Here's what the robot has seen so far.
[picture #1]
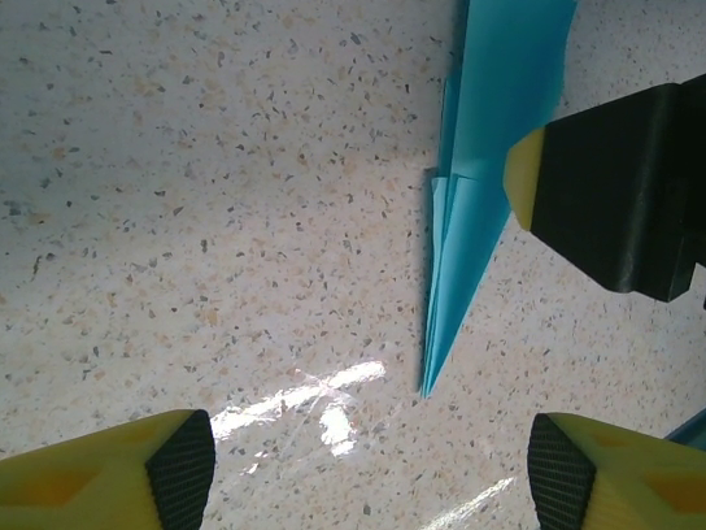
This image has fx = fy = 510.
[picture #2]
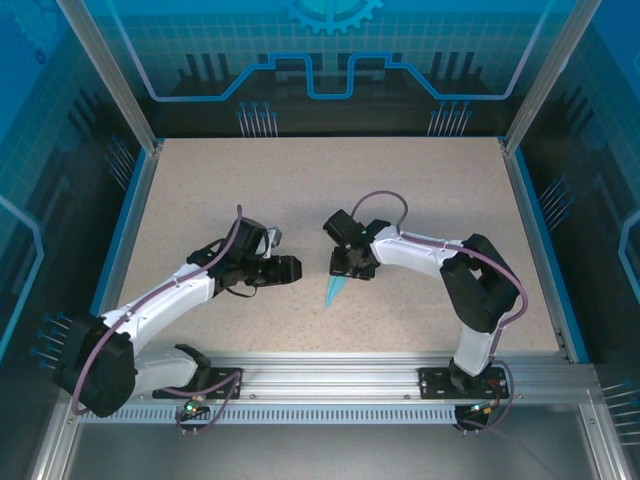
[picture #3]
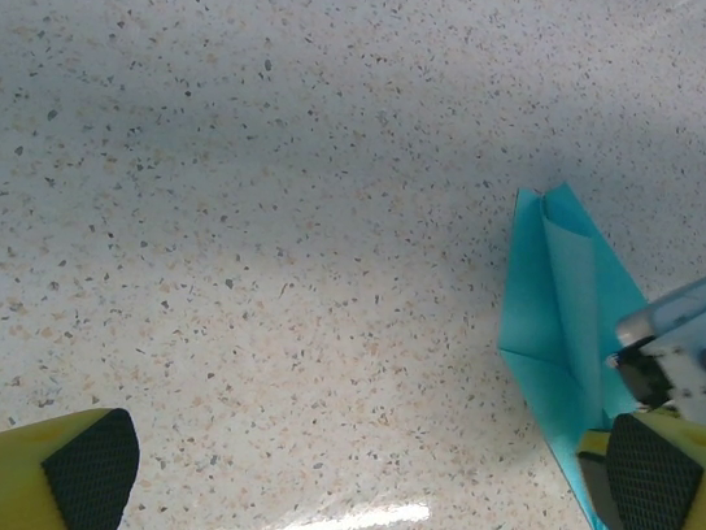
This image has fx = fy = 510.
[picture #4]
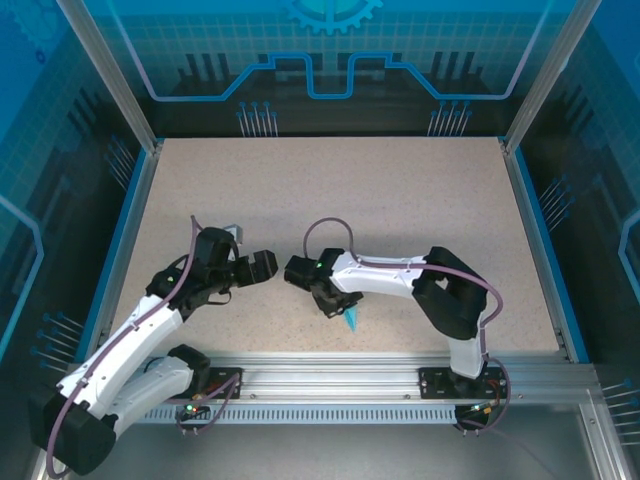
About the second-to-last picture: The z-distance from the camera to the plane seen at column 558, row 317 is 30.2cm.
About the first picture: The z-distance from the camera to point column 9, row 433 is 14.8cm.
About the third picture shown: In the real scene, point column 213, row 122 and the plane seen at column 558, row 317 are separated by 22.3cm, point to point.
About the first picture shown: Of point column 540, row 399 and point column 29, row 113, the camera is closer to point column 29, row 113.
